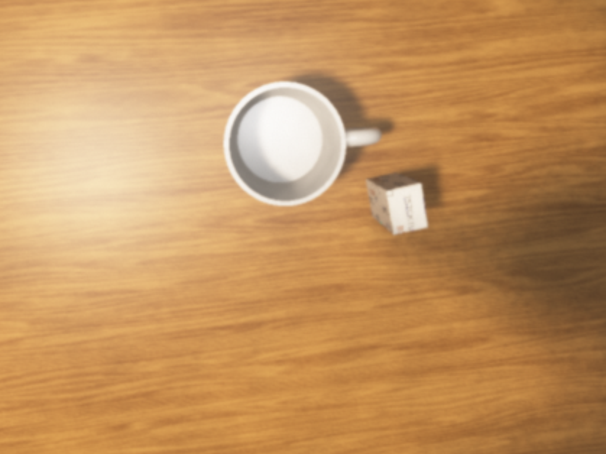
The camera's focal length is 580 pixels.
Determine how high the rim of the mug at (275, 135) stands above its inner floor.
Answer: 5.5 centimetres
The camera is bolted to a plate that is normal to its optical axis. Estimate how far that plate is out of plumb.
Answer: 77 degrees
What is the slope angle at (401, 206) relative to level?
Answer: 0 degrees
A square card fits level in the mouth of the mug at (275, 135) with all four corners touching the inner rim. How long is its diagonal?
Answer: 6.8 centimetres
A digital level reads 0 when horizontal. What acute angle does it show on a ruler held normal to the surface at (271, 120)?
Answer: 90 degrees
